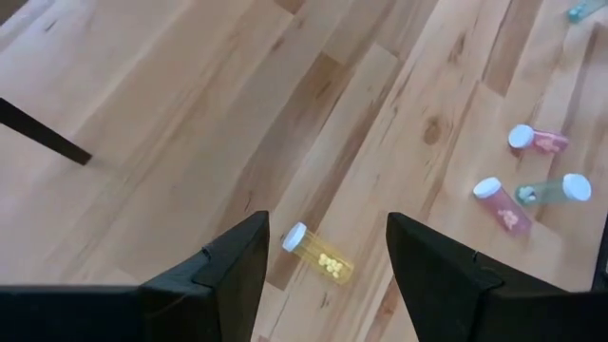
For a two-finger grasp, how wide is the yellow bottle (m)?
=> 0.025
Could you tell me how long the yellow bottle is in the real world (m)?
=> 0.071
